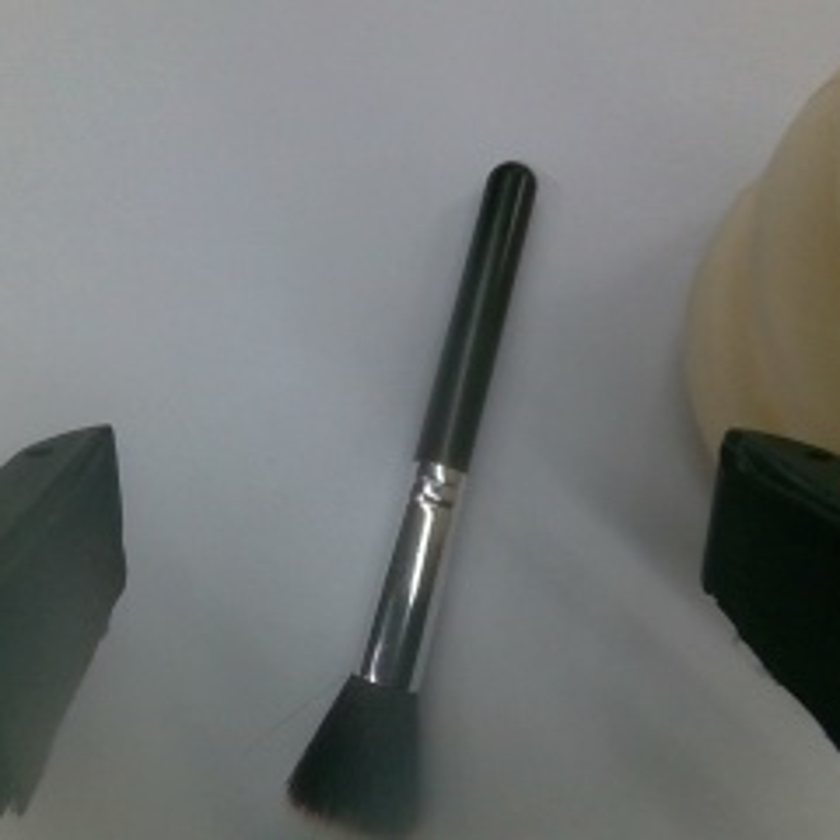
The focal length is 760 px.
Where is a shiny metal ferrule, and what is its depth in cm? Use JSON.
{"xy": [390, 670], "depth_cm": 15.2}
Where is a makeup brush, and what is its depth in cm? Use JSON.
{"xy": [355, 778], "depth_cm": 14.5}
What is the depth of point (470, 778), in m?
0.156
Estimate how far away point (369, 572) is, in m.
0.168
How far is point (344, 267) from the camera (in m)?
0.184
